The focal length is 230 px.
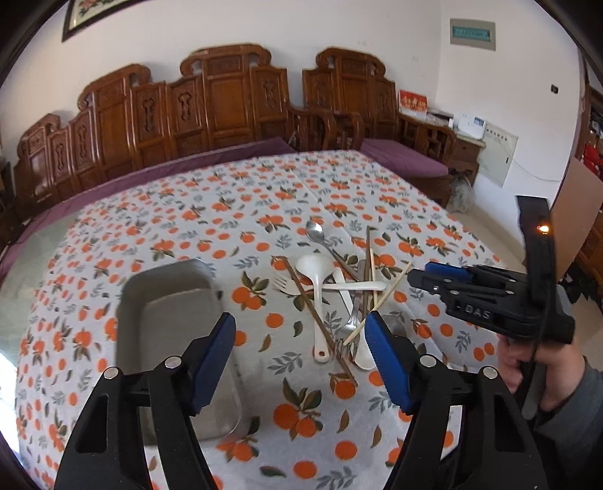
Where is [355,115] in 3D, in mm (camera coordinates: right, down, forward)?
(219, -565, 789)

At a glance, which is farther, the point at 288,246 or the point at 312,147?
the point at 312,147

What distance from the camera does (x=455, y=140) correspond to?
3.184ft

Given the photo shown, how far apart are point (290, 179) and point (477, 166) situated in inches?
65.04

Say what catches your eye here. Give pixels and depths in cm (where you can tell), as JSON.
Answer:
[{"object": "orange-print tablecloth", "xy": [286, 189], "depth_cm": 52.0}, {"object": "pale plastic fork", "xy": [290, 287], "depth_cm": 30.5}, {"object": "tiled floor", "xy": [501, 234]}, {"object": "white ceramic spoon", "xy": [319, 287], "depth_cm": 29.3}, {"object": "metal spoon", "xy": [317, 232], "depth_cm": 37.5}, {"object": "empty metal tray", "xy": [170, 324], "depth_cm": 25.0}]

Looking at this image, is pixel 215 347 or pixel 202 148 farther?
pixel 202 148

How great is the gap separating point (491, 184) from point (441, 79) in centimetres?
100.7

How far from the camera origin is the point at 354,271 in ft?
1.079

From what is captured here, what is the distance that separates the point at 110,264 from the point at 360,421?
1.522 ft

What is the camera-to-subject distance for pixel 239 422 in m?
0.137

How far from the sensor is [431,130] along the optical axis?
1.118 metres

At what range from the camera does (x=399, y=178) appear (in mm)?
607

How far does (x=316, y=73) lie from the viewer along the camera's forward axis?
3.583ft

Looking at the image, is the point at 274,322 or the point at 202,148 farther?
the point at 202,148

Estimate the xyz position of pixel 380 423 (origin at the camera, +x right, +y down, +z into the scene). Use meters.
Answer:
(0.078, 0.166, 0.177)

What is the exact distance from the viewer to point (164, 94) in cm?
88.0

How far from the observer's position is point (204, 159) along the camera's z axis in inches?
40.15

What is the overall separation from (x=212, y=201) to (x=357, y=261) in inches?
13.26
